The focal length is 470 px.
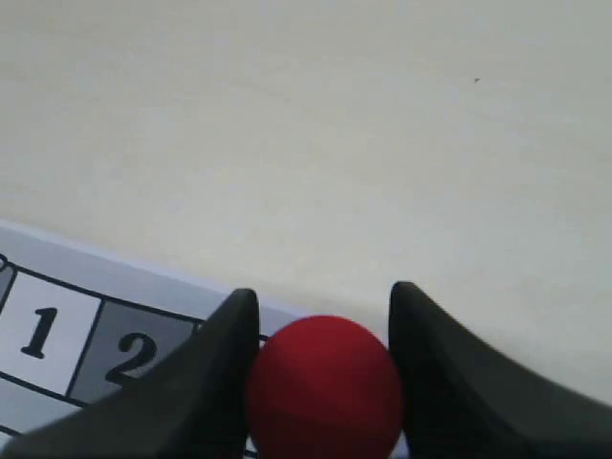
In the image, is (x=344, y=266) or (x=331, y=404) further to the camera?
(x=344, y=266)

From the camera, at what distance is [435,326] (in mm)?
91

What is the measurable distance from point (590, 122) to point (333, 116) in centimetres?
11.6

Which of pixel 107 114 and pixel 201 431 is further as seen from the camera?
pixel 107 114

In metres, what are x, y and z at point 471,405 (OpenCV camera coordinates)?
(0.022, 0.026, 0.064)

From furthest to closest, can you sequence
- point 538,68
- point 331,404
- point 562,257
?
point 538,68 → point 562,257 → point 331,404

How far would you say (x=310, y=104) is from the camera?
0.754 feet

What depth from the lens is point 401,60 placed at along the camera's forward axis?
231mm

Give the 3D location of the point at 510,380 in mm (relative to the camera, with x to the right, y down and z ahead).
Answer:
(31, 25, 71)

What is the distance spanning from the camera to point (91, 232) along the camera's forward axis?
22.4cm

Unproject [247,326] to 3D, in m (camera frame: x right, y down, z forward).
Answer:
(-0.013, 0.025, 0.103)

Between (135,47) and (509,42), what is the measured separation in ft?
0.613

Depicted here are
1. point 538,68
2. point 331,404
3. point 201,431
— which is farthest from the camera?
point 538,68

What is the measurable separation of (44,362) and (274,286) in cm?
10.8

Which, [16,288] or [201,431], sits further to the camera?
[16,288]

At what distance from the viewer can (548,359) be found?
193 mm

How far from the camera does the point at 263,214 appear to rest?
21.9cm

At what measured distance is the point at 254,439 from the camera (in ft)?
0.323

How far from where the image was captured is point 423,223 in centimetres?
21.1

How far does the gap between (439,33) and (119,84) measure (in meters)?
0.163

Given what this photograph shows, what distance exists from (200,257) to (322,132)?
8.2 cm

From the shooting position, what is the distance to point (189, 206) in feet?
0.732
